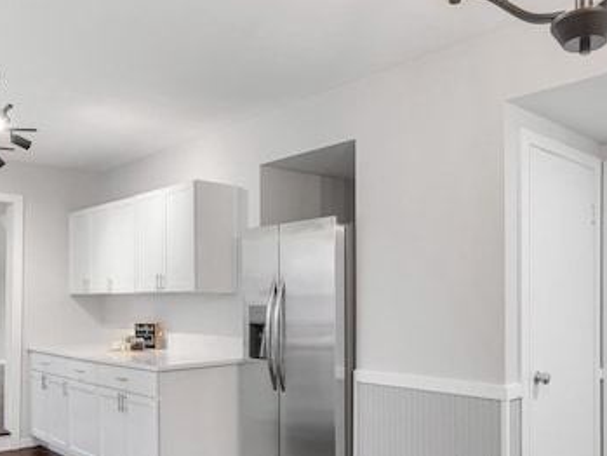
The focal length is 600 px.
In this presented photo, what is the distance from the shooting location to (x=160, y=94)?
413 cm

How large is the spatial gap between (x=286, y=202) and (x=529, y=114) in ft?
6.94

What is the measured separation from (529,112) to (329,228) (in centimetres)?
129

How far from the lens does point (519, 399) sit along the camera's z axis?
8.97 ft

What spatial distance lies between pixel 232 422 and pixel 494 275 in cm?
238

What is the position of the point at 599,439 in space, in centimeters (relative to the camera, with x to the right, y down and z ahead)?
(175, 125, 325)

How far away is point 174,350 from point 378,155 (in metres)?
2.73

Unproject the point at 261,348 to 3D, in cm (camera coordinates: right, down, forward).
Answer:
(-27, 81, 404)

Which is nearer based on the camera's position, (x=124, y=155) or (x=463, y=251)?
(x=463, y=251)

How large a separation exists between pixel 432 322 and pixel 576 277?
0.89 m

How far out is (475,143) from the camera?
2.94 metres

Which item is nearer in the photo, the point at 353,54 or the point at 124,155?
the point at 353,54

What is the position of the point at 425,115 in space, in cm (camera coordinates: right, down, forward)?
(66, -60, 322)

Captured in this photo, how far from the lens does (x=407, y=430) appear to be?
3.11 m

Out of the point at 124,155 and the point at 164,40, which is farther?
the point at 124,155

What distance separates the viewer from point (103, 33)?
10.6 ft

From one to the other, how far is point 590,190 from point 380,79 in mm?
1378

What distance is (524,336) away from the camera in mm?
2788

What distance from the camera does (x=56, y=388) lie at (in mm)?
5410

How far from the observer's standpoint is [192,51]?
3404mm

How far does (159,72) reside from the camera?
12.3 ft
